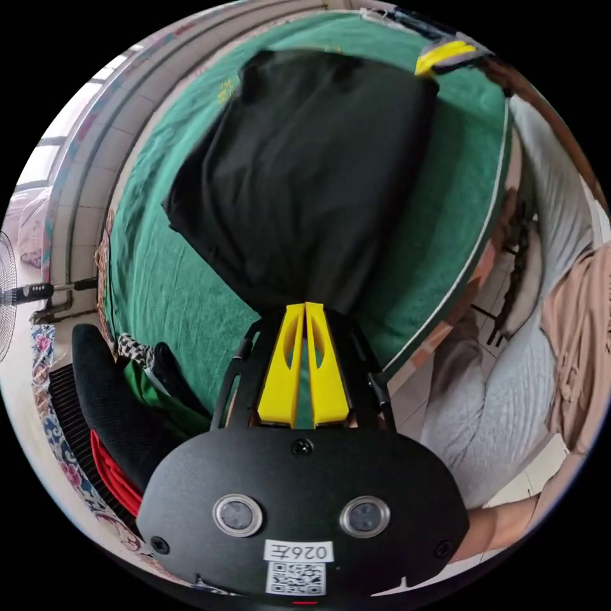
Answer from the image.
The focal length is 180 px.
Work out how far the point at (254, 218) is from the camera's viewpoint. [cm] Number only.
21.3
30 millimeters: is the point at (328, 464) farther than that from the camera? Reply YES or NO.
YES.
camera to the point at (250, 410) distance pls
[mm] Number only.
61
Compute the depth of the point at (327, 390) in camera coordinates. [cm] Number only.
7.2
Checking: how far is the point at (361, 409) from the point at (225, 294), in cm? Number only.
26.8
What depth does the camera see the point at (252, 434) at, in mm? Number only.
48
